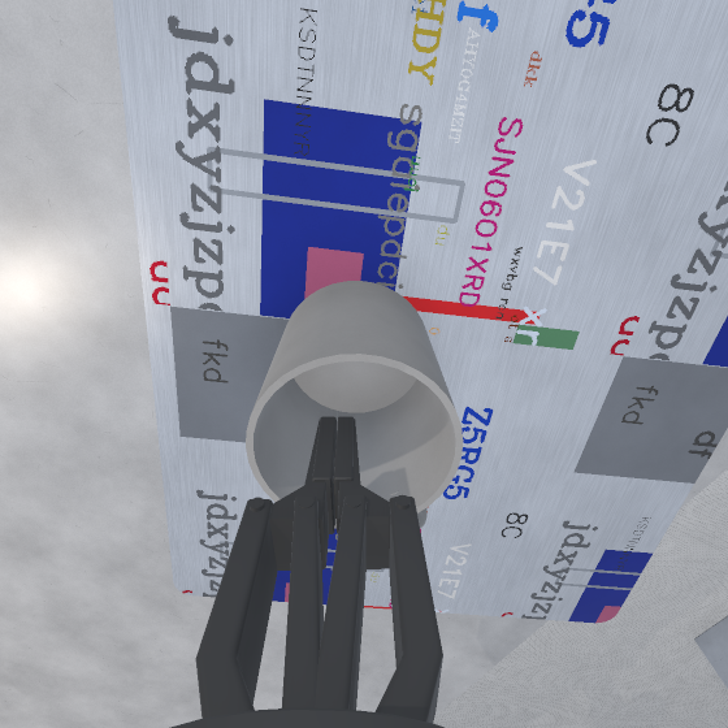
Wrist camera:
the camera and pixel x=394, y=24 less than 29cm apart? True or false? true
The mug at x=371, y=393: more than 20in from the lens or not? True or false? false
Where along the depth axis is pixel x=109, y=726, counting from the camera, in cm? I'd estimate 45cm.
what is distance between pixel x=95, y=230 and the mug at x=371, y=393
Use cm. Looks like 18cm.
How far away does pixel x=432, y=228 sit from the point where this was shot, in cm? It's about 23cm away.
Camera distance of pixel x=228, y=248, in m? I'd say 0.24m.
